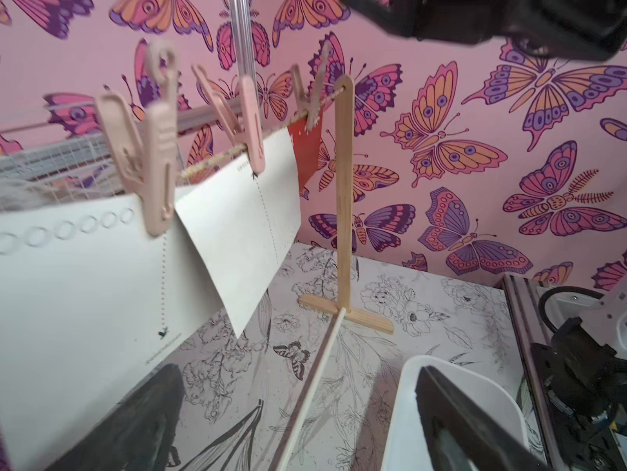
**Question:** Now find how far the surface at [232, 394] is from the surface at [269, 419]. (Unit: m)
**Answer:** Approximately 0.084 m

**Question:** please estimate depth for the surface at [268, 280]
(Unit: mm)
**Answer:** Approximately 232 mm

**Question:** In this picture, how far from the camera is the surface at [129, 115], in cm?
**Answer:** Approximately 11.3 cm

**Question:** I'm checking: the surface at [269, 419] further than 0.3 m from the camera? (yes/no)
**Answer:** Yes

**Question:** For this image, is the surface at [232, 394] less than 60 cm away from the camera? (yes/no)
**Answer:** Yes

